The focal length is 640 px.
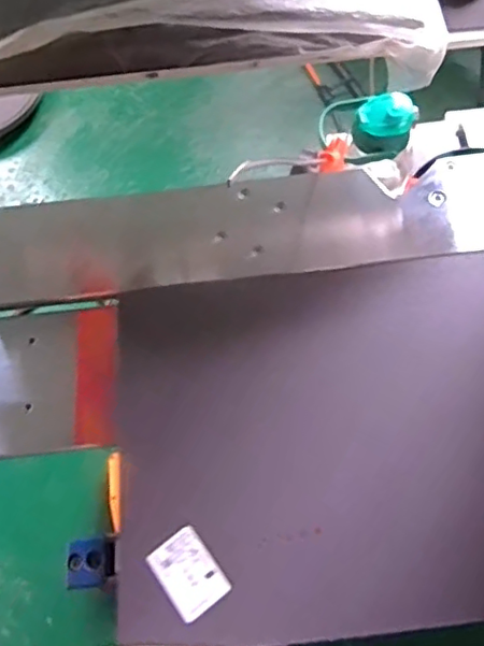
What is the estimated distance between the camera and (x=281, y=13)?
492 millimetres

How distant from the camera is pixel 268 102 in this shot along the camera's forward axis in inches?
74.50

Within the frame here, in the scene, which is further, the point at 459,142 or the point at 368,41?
the point at 459,142

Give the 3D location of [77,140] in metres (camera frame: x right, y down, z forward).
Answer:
(-0.473, -0.533, 1.875)

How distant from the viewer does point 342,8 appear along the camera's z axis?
19.47 inches

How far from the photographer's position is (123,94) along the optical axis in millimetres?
1851

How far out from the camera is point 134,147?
1.867 meters

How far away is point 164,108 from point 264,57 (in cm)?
139.2

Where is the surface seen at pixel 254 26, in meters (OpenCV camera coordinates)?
(0.010, -0.237, 0.500)

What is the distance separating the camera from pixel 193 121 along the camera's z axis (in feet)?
6.080

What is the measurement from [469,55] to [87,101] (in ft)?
3.656

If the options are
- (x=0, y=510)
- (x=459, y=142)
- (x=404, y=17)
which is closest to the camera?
(x=404, y=17)

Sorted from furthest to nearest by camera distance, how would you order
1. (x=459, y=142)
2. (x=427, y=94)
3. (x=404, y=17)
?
(x=427, y=94) → (x=459, y=142) → (x=404, y=17)

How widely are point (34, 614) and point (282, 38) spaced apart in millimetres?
1325

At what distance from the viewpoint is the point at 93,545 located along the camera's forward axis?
57.7cm

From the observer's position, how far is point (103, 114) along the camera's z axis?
1867 millimetres

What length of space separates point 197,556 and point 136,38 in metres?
0.433

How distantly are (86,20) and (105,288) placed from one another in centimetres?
25.2

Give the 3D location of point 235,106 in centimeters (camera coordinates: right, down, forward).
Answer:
(-2.0, -63.9, 186.5)

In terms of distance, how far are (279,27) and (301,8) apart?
2.4 centimetres

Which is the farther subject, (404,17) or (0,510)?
(0,510)

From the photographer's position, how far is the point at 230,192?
0.658m

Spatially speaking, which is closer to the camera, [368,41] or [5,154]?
[368,41]
